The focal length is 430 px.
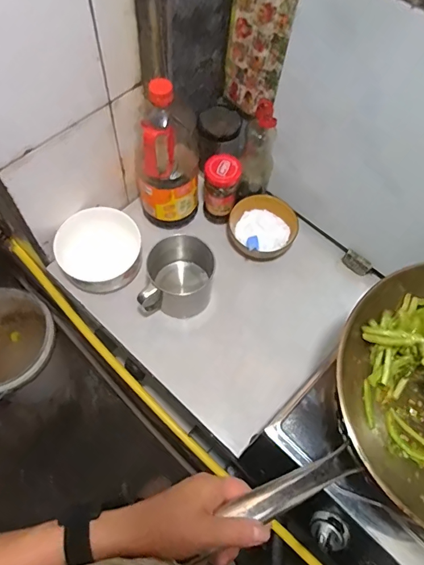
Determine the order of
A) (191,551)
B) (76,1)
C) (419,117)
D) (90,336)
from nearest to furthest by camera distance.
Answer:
(191,551) → (76,1) → (419,117) → (90,336)

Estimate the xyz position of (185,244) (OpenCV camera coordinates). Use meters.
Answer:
(-0.045, -0.064, 0.718)

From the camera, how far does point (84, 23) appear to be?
54.1cm

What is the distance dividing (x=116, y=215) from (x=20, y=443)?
1.020 m

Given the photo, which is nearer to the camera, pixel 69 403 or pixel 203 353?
pixel 203 353

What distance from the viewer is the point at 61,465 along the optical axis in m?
1.413

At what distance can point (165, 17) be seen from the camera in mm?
613

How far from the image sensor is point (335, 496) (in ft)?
1.816

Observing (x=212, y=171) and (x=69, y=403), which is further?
(x=69, y=403)

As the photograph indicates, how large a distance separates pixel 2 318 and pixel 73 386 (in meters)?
0.315

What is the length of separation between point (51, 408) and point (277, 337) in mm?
953

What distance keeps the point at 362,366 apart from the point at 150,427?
0.730m

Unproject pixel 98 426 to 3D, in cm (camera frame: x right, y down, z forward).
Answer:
(-38.2, 48.4, 143.3)

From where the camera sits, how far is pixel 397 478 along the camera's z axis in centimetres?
50.7

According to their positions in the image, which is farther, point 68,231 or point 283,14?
point 68,231

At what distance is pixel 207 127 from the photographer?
81.1 cm

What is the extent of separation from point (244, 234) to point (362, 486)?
1.525 feet

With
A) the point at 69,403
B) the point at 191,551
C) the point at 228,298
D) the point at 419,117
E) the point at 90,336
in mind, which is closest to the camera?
the point at 191,551

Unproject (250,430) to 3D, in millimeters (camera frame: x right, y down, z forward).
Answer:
(64, 243, 701)

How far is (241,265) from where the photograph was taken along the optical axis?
2.691ft

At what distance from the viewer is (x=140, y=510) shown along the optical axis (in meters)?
0.365

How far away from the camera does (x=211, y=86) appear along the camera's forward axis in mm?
787

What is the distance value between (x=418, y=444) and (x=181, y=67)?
66.5 cm
